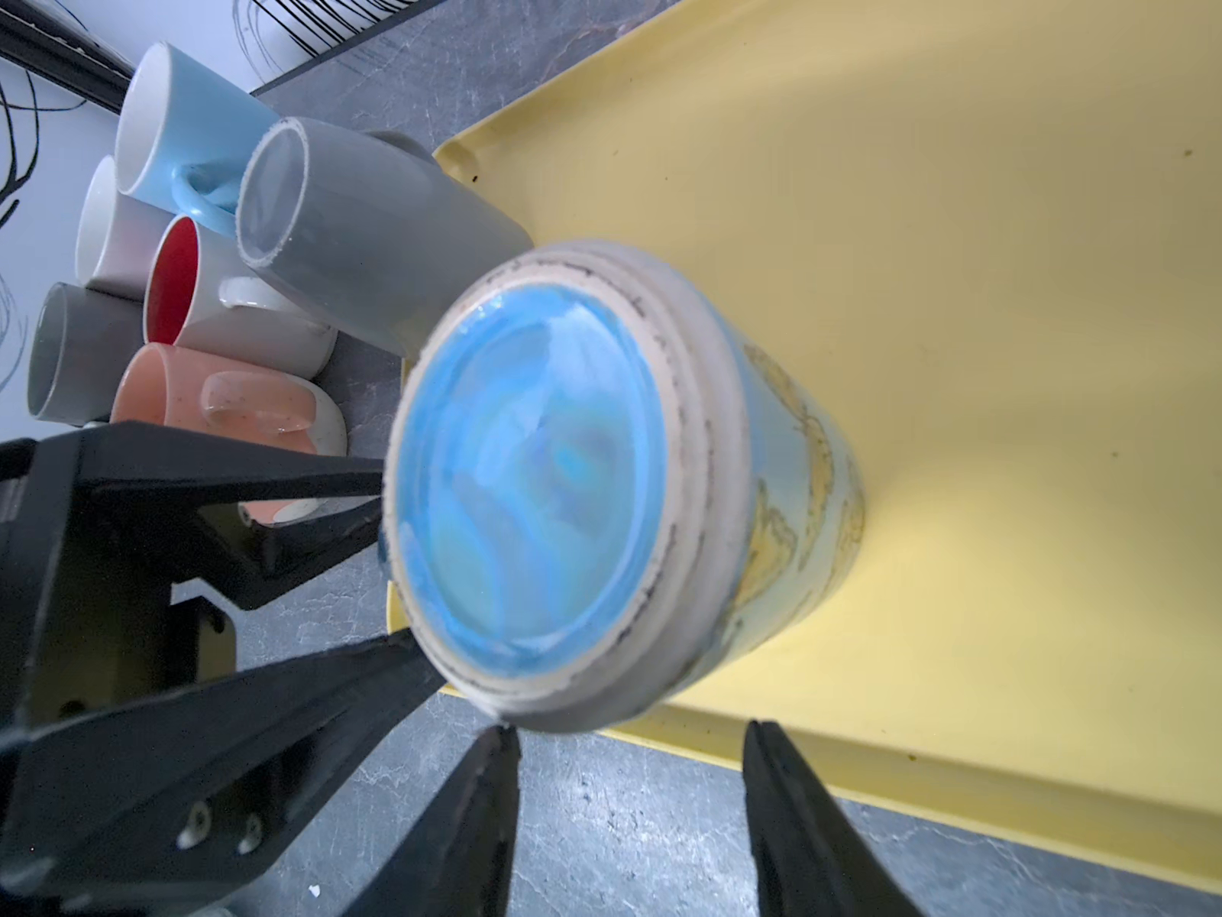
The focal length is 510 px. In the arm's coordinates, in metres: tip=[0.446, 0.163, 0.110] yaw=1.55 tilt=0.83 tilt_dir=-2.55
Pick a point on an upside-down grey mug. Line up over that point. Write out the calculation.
Upside-down grey mug: at (373, 254)
Going straight down, the gripper lands at: (772, 659)
Error right in the image ~ -0.118 m
Error up in the image ~ 0.138 m
Image right, in the arm's axes = (cos(yaw), sin(yaw)) = (cos(1.55), sin(1.55)) = (0.021, 1.000)
Image up, in the arm's axes = (-sin(yaw), cos(yaw)) = (-1.000, 0.021)
Move = error right * image right + error up * image up = -0.118 * (0.021, 1.000) + 0.138 * (-1.000, 0.021) = (-0.140, -0.115) m
Target = tip + move = (0.446, 0.163) + (-0.140, -0.115) = (0.306, 0.048) m
Length of the move = sqrt((-0.140)**2 + (-0.115)**2) = 0.181 m
Lined up before moving (within 0.02 m)? 0.181 >= 0.02, so no
